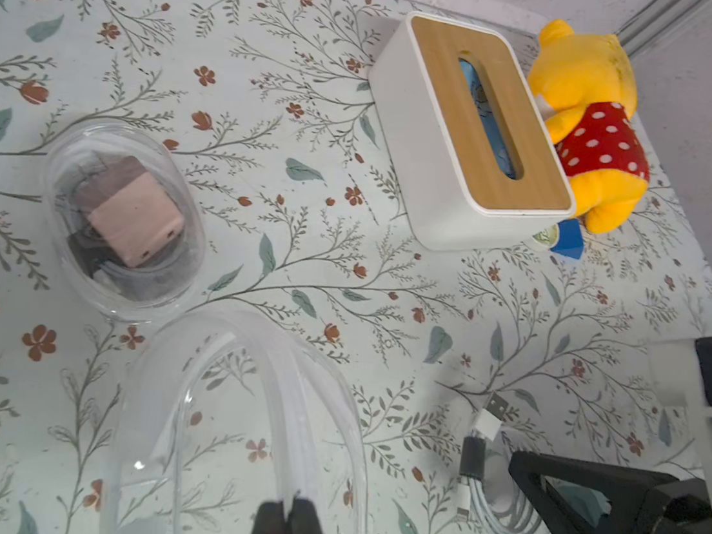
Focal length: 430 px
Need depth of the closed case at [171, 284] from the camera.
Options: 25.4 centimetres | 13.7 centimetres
25.4 centimetres
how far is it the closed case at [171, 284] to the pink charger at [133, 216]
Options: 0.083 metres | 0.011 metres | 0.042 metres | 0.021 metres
0.042 metres
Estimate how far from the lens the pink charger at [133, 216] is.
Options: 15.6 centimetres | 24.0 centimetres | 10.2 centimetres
24.0 centimetres
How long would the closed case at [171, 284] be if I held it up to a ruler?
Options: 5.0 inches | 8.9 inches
5.0 inches
